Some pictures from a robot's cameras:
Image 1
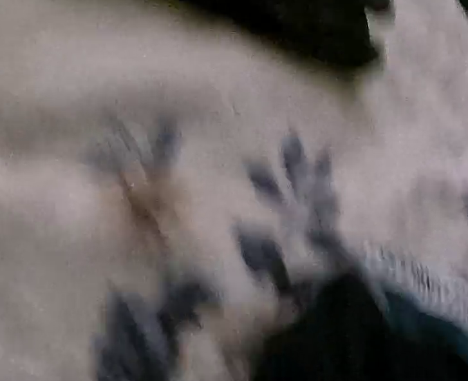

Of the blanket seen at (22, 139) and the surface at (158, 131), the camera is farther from the surface at (158, 131).
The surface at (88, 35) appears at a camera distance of 14.7 centimeters.
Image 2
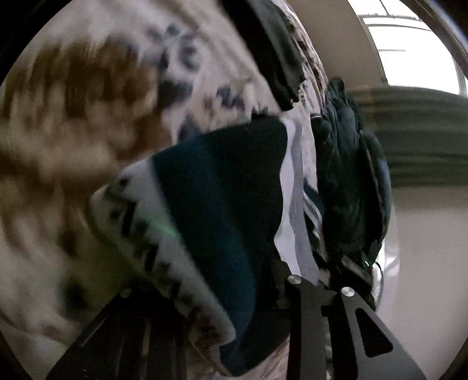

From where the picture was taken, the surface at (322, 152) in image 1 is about 18.8 centimeters away.
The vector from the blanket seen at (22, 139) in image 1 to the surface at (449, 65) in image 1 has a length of 28.8 centimeters.
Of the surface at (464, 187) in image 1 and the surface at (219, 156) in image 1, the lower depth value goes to the surface at (219, 156) in image 1.
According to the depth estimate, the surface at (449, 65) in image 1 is 26.8 centimeters from the camera.
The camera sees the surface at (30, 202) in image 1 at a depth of 12.4 centimeters.
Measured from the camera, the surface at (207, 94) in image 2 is 15.9 centimeters away.
